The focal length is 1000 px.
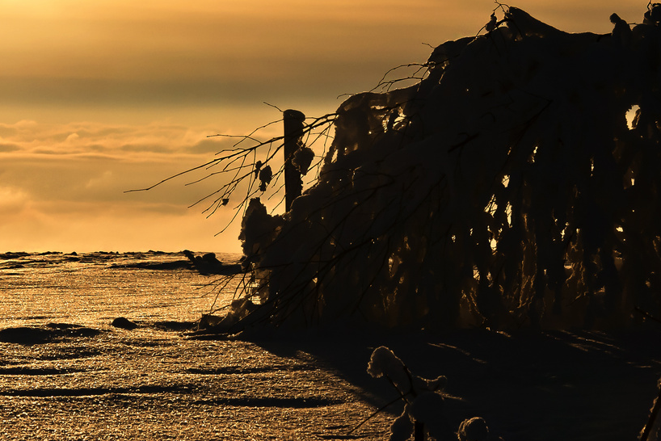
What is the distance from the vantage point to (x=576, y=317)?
22.6 ft

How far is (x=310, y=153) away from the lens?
766 centimetres

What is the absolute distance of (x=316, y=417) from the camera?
475 cm

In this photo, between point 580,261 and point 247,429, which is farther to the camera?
point 580,261

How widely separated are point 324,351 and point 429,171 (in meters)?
1.31

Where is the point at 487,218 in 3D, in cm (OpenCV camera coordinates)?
(100, -1, 642)

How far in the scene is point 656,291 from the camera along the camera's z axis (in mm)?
6397

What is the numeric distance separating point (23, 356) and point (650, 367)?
367 centimetres

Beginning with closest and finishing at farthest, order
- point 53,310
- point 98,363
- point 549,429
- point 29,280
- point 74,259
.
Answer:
point 549,429 < point 98,363 < point 53,310 < point 29,280 < point 74,259

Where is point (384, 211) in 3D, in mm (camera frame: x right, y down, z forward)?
(341, -61, 6395)

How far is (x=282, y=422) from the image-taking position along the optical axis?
4.68 meters

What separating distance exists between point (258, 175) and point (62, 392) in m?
2.89

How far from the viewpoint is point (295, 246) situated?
704cm

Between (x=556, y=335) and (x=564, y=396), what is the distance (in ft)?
5.18

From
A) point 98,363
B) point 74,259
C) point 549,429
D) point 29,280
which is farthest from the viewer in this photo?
point 74,259

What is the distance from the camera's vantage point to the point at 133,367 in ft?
19.0

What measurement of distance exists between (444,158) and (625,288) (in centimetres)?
148

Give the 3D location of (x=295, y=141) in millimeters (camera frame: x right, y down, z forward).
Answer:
(-286, -638, 8084)

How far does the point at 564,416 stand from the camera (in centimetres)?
466

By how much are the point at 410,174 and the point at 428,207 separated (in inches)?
9.5

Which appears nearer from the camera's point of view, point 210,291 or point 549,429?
point 549,429

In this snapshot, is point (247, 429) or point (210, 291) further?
point (210, 291)

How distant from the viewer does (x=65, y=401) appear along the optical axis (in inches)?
199
